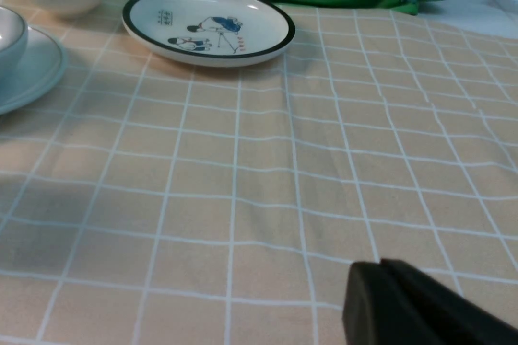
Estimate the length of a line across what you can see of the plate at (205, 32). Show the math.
Actual size ~ 17.4 cm
Opposite edges: (129, 33), (294, 33)
Size in the image = 294 - 129 = 165 px
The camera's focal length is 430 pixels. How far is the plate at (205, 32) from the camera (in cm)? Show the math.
Distance = focal length * actual size / size in the image = 430 * 17.4 / 165 = 45.3 cm
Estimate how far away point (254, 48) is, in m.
0.473
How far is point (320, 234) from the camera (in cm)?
29.5
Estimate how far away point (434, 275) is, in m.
0.278
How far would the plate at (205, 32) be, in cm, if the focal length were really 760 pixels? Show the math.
Distance = focal length * actual size / size in the image = 760 * 17.4 / 165 = 80.1 cm
